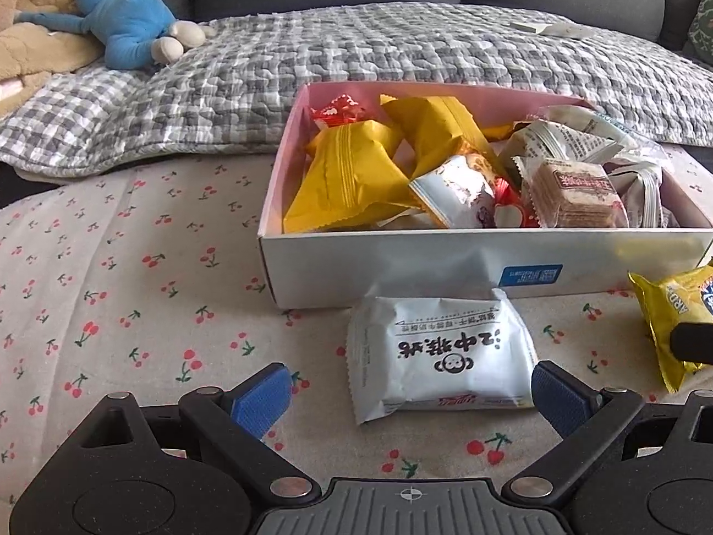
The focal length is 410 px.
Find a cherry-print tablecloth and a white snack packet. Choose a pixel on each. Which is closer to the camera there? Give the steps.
Cherry-print tablecloth: pixel (109, 284), depth: about 20.7 cm
White snack packet: pixel (438, 355), depth: about 15.7 cm
Compare the depths: 15.7 < 20.7
Closer to the camera: white snack packet
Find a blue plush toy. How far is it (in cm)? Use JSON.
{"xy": [131, 26], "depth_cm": 44.1}
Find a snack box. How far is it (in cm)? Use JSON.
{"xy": [389, 268], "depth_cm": 18.5}
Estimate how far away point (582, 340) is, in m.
0.191
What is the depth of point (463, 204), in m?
0.211
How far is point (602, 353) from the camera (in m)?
0.185
